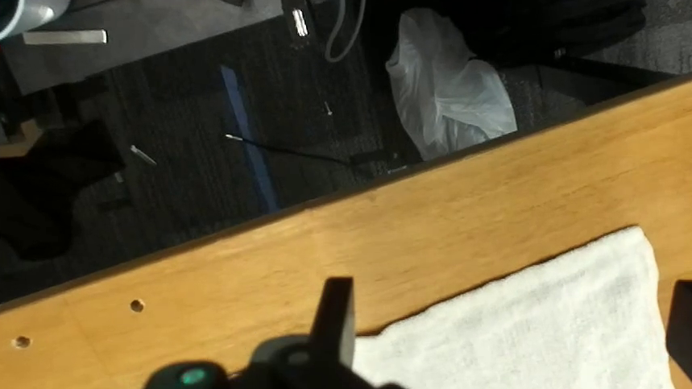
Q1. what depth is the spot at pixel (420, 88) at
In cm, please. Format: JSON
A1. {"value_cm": 111.4}

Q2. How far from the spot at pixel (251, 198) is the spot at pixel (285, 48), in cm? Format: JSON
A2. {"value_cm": 32.5}

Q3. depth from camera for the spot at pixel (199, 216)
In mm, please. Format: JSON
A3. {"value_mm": 1312}

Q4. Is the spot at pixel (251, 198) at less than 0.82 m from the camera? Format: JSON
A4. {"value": false}

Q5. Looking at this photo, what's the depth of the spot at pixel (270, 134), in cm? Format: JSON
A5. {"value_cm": 126.7}

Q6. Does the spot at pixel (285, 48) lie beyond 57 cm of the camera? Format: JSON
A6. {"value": true}

